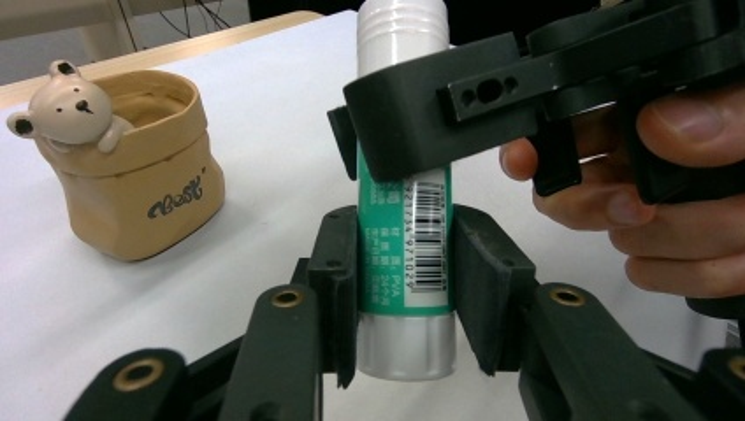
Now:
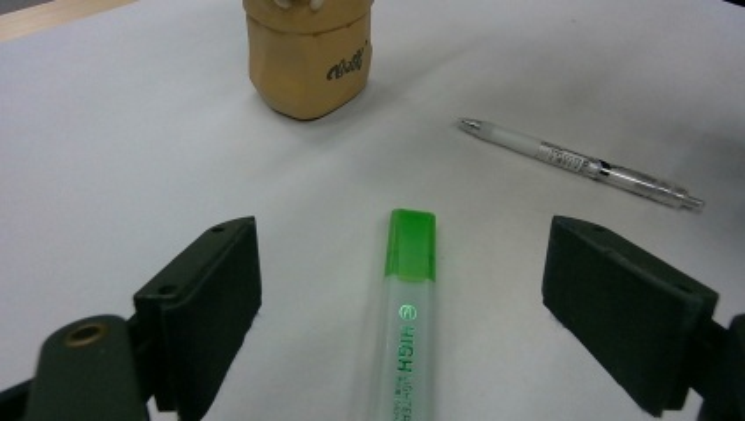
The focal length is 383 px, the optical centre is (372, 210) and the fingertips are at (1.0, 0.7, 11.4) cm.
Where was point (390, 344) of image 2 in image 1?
out of view
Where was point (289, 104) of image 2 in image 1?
[107, 247]
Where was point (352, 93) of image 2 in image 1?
[195, 224]
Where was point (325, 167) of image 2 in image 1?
[144, 324]
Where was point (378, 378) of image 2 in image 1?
out of view
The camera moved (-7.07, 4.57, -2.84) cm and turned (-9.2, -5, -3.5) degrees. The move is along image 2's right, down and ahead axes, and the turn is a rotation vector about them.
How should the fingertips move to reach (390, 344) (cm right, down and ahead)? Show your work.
Match in image 1: out of view, so can't triangulate
Estimated depth ≈ 15.9 cm
Right of the camera = (x - centre x) · depth / focal length = (390 - 372) · 15.9 / 383 = 0.7 cm
Down from the camera = (y - centre y) · depth / focal length = (344 - 210) · 15.9 / 383 = 5.6 cm
Offset = (right, down, depth) - fingertips = (0.7, 5.6, 15.9) - (1.0, 0.7, 11.4) = (-0.3, 4.9, 4.5) cm
Between the fingers? no
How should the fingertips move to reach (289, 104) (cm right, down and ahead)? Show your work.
Match in image 1: (107, 247)
Lens distortion: small
Without the rotation = (107, 247) rotated by (9.2, 5, 3.5) degrees = (154, 171)
Shift in x = 154 - 289 = -135 px
Pixels from centre = 154 - 372 = -218 px
Depth = (focal length · move right - pixels from centre · move ahead) / shift = (383 · (-7.07) - (-218) · (-2.84)) / (-135) = (-2707.81 - 619.12) / (-135) = -3326.93 / (-135) = 24.6 cm
Right of the camera = (x - centre x) · depth / focal length = (289 - 372) · 24.6 / 383 = -5.3 cm
Down from the camera = (y - centre y) · depth / focal length = (104 - 210) · 24.6 / 383 = -6.8 cm
Offset = (right, down, depth) - fingertips = (-5.3, -6.8, 24.6) - (1.0, 0.7, 11.4) = (-6.3, -7.5, 13.2) cm
Between the fingers? no
